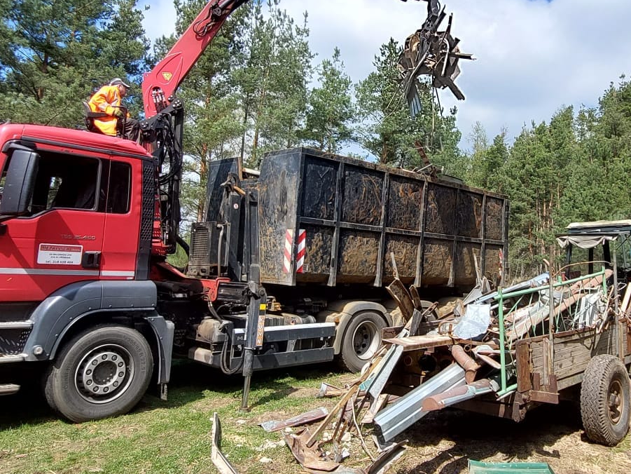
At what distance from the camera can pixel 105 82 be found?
66.3ft

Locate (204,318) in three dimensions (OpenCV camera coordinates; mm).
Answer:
(-1283, 978, 7302)

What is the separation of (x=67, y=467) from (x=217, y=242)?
3.54m

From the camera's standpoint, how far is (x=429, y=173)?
29.2 ft

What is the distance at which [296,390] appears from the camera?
24.4 feet

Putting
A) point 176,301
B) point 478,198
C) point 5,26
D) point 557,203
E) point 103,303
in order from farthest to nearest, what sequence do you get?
1. point 557,203
2. point 5,26
3. point 478,198
4. point 176,301
5. point 103,303

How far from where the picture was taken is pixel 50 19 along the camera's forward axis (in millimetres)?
20576

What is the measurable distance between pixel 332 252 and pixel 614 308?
354 centimetres

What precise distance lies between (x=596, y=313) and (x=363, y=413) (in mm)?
2773

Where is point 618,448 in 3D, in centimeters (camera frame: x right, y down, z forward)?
(290, 201, 517)

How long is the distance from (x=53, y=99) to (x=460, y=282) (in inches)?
585

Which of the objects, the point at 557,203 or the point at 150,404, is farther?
the point at 557,203

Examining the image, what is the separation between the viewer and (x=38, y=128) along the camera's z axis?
5981 mm

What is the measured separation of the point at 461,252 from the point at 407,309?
7.57ft

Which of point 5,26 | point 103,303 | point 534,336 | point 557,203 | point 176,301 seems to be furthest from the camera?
point 557,203

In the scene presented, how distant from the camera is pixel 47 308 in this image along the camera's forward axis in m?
5.75

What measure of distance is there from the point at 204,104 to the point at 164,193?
13.8 m

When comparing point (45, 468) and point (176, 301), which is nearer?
point (45, 468)

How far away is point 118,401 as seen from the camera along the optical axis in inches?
245

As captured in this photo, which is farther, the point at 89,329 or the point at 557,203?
the point at 557,203

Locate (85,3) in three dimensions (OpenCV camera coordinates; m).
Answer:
(-7.85, -8.23, 21.12)

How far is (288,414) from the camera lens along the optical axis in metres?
6.32

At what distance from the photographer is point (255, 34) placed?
21644 mm
